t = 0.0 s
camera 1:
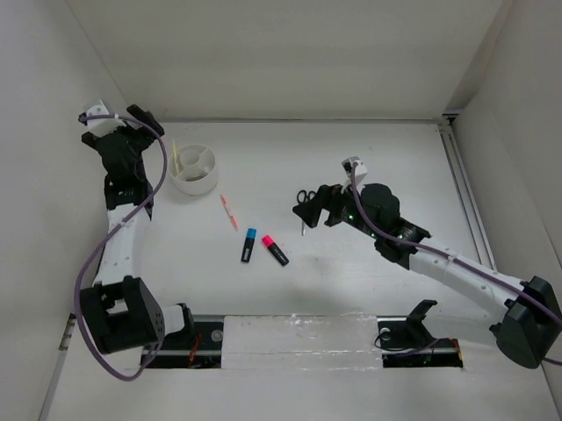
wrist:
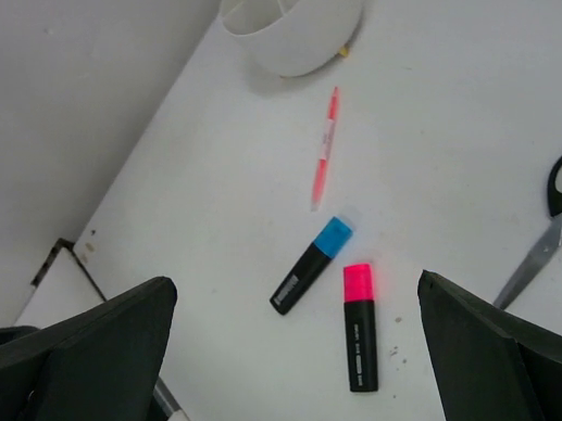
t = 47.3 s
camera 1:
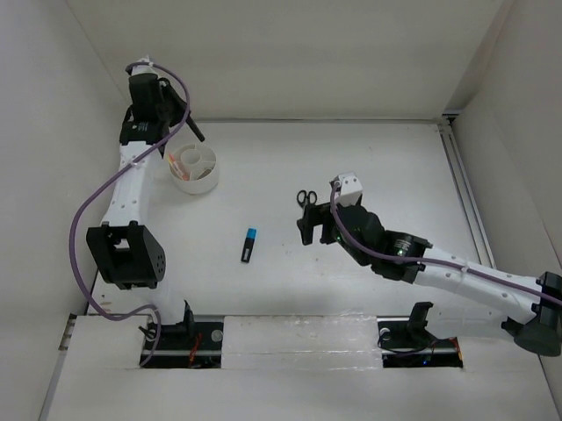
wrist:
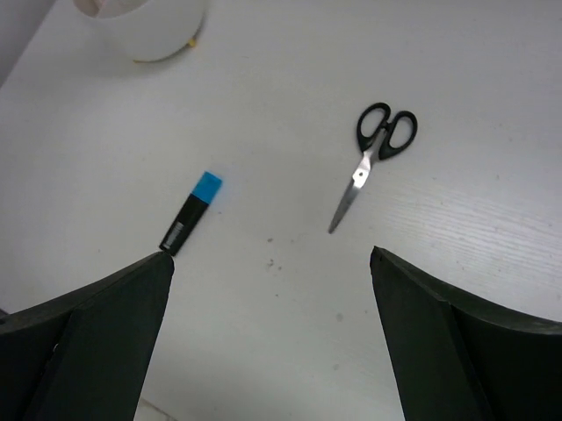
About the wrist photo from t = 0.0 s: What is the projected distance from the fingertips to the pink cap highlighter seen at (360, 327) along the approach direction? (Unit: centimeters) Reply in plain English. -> Something like 8.2 centimetres.
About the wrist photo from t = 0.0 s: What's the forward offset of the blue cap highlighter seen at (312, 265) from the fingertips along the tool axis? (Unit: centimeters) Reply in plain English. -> 14.9 centimetres or so.
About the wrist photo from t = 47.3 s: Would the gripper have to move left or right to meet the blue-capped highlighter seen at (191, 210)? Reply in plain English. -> The blue-capped highlighter seen at (191, 210)? left.
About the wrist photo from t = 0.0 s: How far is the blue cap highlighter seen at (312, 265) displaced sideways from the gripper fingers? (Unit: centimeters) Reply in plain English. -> That's 0.8 centimetres to the right.
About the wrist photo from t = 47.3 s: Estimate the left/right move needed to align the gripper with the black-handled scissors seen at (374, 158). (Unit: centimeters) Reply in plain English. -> 10.5 centimetres to the right.
